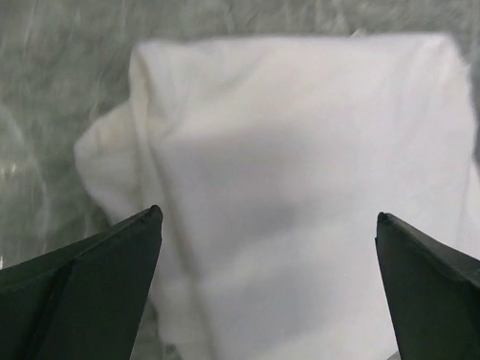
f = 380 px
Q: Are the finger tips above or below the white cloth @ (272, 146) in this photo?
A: below
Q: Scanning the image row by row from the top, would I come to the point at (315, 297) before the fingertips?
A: no
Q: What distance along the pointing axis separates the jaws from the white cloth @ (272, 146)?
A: 75 millimetres
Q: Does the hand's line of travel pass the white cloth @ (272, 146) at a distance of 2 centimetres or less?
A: no
